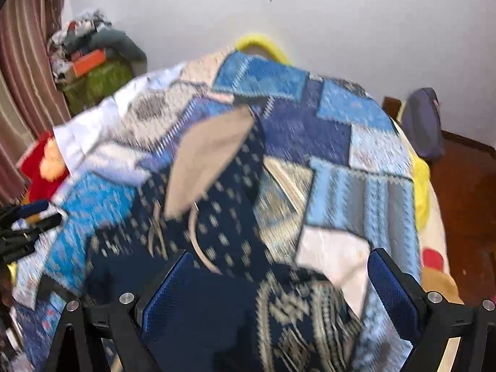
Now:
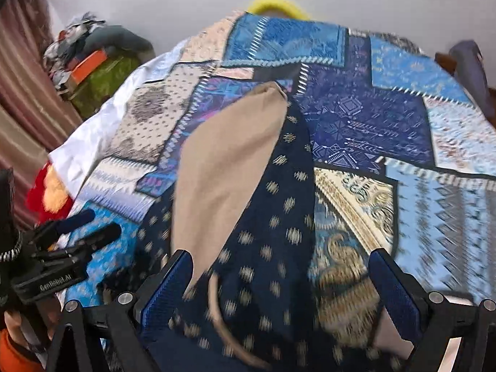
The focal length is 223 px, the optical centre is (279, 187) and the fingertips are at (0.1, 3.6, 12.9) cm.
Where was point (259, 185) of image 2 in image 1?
[227, 163]
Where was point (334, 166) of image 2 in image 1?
[276, 156]
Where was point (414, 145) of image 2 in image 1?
[335, 152]
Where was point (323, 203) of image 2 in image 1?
[267, 174]
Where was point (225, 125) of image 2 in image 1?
[207, 131]
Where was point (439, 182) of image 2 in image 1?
[348, 173]
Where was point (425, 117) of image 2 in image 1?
[349, 137]
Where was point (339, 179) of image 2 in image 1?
[278, 163]
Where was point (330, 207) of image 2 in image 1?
[271, 176]
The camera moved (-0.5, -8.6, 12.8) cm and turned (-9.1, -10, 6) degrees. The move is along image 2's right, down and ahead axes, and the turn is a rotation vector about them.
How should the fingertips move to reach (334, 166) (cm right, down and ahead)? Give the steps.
Same point in image 1: (276, 156)
Lens distortion: small
With the camera's turn undone = (276, 156) rotated by (9.1, 10, -6) degrees = (311, 117)
Shift in y = 117 − 166 = -49 px
Pixels from centre = 117 − 187 = -70 px
Depth = (focal length × move down − pixels from centre × move ahead) ÷ shift = (223 × (-8.6) − (-70) × 12.8) ÷ (-49) = (-1917.8 − (-896)) ÷ (-49) = -1021.8 ÷ (-49) = 20.9 cm
Right of the camera = (x − centre x) × depth ÷ focal length = (334 − 279) × 20.9 ÷ 223 = 5.2 cm
Down from the camera = (y − centre y) × depth ÷ focal length = (166 − 187) × 20.9 ÷ 223 = -2.0 cm
Offset = (right, down, depth) − fingertips = (5.2, -2.0, 20.9) − (0.1, 3.6, 12.9) = (5.1, -5.6, 8.0) cm
Between the fingers? no
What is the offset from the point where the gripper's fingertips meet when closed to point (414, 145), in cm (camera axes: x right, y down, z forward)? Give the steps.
Same point in image 1: (335, 152)
Lens distortion: too large to triangulate
Depth ≈ 23.2 cm
Right of the camera ≈ 16.4 cm
Down from the camera ≈ -5.1 cm
Offset = (right, down, depth) − fingertips = (16.4, -5.1, 23.2) − (0.1, 3.6, 12.9) = (16.3, -8.7, 10.3) cm
Between the fingers? no
